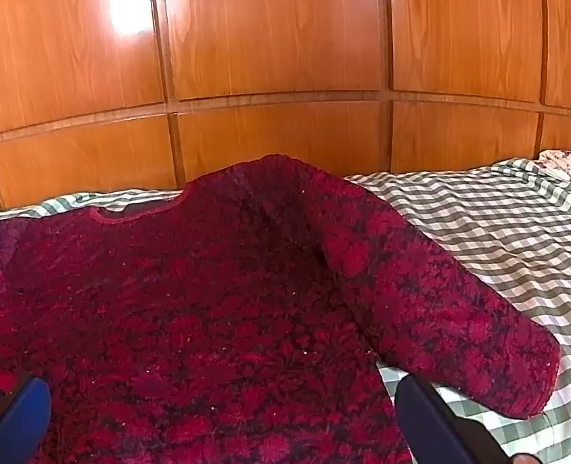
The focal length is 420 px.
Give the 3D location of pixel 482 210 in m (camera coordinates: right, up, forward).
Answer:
(0.315, 0.039, 0.613)

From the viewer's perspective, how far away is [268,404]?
0.271 m

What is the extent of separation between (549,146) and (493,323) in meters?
0.768

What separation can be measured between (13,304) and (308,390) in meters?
0.299

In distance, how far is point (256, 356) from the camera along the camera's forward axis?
0.312 metres

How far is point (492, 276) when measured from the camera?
1.461ft

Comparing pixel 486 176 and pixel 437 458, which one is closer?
pixel 437 458

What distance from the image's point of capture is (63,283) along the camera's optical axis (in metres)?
0.416

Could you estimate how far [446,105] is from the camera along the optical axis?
0.774 metres

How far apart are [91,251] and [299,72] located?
1.529 feet

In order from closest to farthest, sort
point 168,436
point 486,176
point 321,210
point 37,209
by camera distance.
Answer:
point 168,436, point 321,210, point 37,209, point 486,176

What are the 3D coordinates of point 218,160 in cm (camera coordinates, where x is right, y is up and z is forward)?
(-12.0, 13.2, 75.4)

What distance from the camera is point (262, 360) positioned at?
1.009ft

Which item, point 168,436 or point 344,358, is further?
point 344,358

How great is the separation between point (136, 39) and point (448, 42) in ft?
1.896

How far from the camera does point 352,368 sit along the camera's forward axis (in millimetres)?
301

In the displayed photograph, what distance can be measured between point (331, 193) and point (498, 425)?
245mm

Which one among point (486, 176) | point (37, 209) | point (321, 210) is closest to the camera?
point (321, 210)

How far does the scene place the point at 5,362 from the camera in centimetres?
26.0

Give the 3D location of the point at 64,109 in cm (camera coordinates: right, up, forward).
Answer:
(-39.1, 23.0, 66.0)

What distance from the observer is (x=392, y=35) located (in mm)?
697

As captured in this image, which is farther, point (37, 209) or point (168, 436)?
point (37, 209)

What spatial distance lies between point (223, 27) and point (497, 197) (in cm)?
54.9
